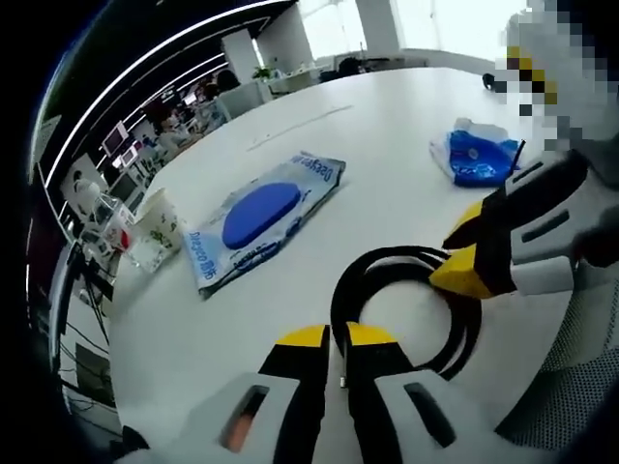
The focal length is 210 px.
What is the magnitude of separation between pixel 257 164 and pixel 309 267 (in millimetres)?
258

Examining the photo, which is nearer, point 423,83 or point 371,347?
point 371,347

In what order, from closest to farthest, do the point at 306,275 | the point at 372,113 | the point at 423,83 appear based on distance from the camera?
the point at 306,275, the point at 372,113, the point at 423,83

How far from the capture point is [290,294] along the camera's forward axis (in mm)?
170

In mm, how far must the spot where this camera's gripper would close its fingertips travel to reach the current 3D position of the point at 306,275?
59

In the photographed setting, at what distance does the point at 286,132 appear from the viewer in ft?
1.39

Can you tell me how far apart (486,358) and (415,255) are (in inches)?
4.08

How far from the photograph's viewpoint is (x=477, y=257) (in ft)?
0.28

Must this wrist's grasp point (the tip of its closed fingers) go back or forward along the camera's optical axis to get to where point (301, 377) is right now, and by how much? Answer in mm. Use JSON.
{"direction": "back", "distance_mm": 62}

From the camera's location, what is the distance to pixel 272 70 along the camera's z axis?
236.3 centimetres

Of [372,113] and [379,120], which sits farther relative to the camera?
[372,113]

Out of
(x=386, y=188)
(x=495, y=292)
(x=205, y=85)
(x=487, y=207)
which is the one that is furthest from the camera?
(x=205, y=85)

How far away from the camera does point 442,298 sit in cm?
13.6

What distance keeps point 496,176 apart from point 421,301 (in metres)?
0.19

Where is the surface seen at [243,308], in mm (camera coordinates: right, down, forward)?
(-80, 65, 170)

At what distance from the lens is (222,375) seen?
13.0cm

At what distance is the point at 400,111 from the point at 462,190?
297 mm

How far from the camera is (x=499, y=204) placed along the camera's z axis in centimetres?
9.0

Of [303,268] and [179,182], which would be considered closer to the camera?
[303,268]

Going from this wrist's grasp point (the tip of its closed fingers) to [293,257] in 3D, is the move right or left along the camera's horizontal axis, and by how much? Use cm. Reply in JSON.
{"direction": "left", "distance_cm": 3.2}

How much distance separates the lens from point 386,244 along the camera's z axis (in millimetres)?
179

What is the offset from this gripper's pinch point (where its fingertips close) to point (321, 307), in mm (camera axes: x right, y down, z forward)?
(-4, 4, 32)

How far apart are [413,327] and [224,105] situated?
2.15 metres

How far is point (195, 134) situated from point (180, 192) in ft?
6.54

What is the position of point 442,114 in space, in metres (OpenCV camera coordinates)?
(0.252, -0.278, 0.346)

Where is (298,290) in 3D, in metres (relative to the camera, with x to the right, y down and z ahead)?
(-0.027, 0.044, 0.171)

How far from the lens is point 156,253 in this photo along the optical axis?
0.24m
